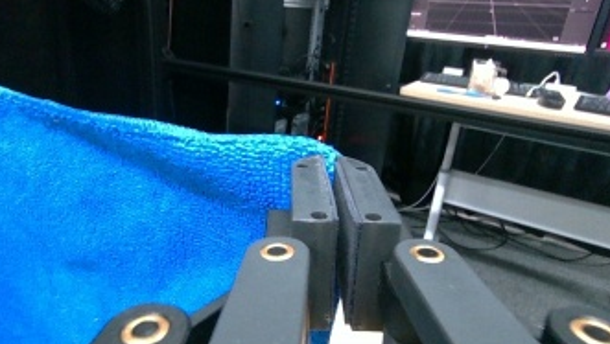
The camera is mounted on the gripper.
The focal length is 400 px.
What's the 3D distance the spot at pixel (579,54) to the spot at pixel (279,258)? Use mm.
It's about 1612 millimetres.
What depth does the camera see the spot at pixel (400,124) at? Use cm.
202.0 centimetres, roughly.
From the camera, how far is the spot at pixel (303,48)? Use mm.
Somewhere near 2055 millimetres.
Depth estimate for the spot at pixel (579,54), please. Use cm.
It's roughly 133.8 centimetres from the lens.
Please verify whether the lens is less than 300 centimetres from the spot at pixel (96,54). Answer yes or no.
Yes
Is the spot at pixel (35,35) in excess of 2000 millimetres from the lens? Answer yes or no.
No
